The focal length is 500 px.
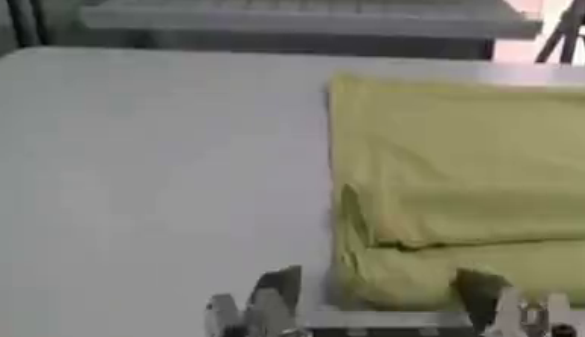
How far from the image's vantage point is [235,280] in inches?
8.99

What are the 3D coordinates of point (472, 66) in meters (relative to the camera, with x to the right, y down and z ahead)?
(0.187, -0.107, 0.501)

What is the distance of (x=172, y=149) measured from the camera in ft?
1.119

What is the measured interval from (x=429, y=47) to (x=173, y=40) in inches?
26.41

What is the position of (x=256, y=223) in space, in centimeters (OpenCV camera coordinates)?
(-1.8, 2.9, 26.7)

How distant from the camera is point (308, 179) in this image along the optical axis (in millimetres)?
305

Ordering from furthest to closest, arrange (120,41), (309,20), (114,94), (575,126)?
(120,41) → (309,20) → (114,94) → (575,126)

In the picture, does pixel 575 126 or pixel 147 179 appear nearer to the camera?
pixel 147 179

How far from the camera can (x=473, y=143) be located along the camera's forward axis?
0.345 metres

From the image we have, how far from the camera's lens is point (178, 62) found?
0.503 meters

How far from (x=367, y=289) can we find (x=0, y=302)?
15.3cm

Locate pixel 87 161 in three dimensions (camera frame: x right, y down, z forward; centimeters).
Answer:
(-12.6, -0.4, 32.8)

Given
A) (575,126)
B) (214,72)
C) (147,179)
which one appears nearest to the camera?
(147,179)

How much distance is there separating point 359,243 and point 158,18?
0.850 meters

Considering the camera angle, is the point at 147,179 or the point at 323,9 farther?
the point at 323,9

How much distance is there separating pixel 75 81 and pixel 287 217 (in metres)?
0.284

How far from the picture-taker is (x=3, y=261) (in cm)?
24.5

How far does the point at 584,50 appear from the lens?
3.891 feet

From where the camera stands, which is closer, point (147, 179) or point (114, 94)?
point (147, 179)

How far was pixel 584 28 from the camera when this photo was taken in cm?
119.0

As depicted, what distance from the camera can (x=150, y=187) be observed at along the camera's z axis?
0.301m

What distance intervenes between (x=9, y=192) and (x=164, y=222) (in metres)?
0.097

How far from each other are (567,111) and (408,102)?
0.438ft
